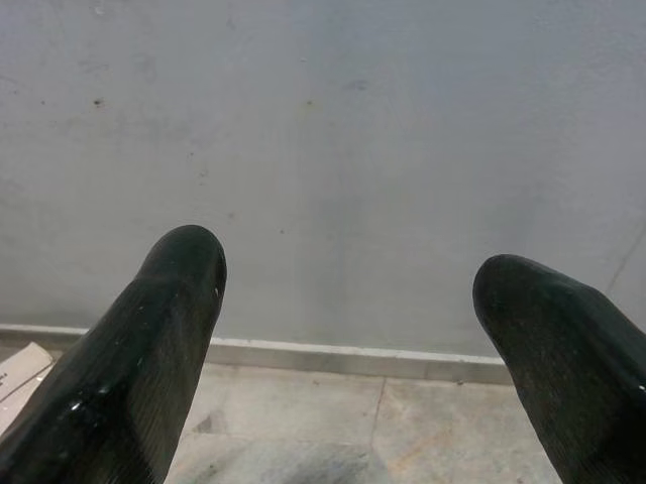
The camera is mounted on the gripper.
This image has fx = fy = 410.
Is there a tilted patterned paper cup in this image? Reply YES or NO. NO
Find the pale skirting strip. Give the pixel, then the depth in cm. x=333, y=354, 91.1 centimetres
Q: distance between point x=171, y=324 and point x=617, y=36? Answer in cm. roughly 63.1 centimetres
